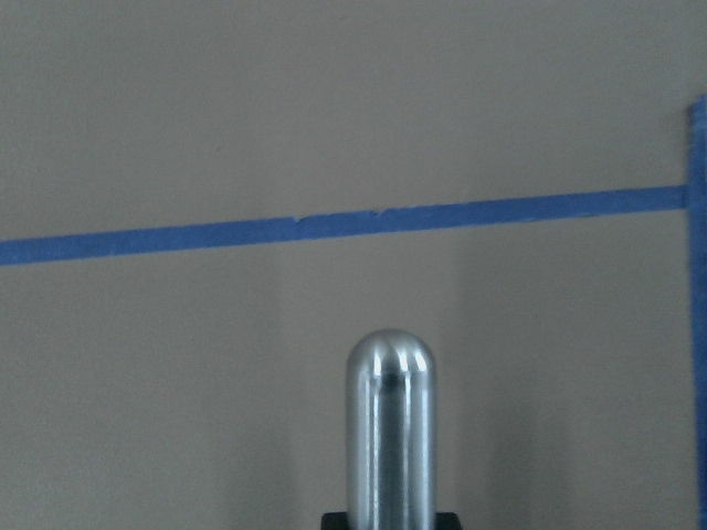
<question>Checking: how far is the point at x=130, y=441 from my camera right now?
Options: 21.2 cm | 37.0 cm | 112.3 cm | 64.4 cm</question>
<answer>21.2 cm</answer>
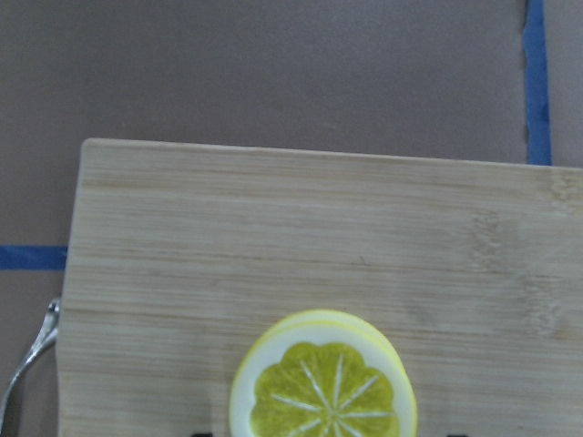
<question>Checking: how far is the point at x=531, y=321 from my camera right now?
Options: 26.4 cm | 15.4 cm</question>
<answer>15.4 cm</answer>
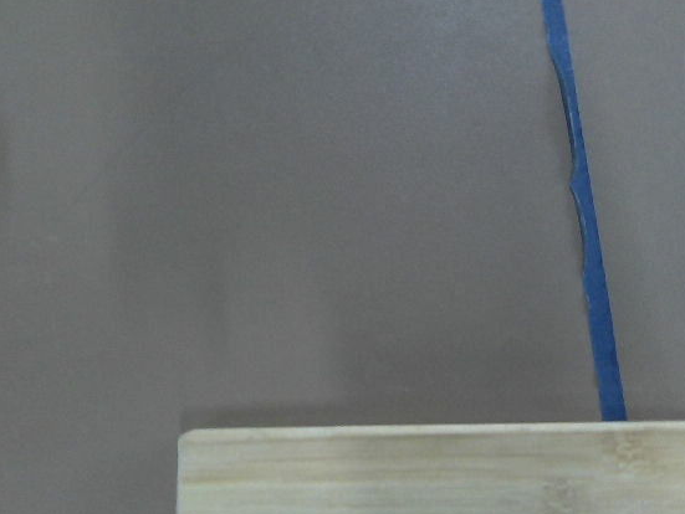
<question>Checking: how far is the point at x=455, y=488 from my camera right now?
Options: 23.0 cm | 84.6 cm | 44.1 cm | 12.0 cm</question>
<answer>23.0 cm</answer>
